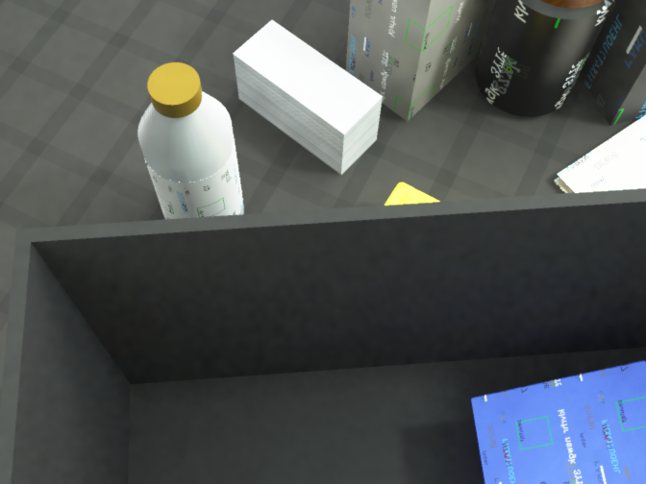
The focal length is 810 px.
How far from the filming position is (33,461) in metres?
0.330

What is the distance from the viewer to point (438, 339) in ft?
1.668

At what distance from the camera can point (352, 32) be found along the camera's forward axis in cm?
60.7

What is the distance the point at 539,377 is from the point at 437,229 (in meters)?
0.225

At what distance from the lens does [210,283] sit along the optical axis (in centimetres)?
40.2

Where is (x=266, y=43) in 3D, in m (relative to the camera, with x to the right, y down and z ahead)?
(-0.042, -0.147, 0.602)

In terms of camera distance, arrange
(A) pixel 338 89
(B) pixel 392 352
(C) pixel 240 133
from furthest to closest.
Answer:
(C) pixel 240 133 > (A) pixel 338 89 > (B) pixel 392 352

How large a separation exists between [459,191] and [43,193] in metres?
0.312

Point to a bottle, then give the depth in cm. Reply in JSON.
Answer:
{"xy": [189, 147], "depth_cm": 48.5}

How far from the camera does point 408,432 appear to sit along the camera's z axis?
0.531 metres

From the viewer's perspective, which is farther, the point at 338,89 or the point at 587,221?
the point at 338,89

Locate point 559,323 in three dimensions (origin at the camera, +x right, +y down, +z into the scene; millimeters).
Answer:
(144, 49, 499)

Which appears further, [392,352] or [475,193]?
[475,193]

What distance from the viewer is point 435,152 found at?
0.629 meters

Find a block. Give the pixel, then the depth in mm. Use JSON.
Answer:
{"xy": [308, 96], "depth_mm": 582}

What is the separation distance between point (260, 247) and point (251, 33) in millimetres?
356

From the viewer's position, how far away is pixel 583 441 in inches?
17.62

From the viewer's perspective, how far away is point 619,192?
36.2 cm

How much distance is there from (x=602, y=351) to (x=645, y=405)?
0.399 ft
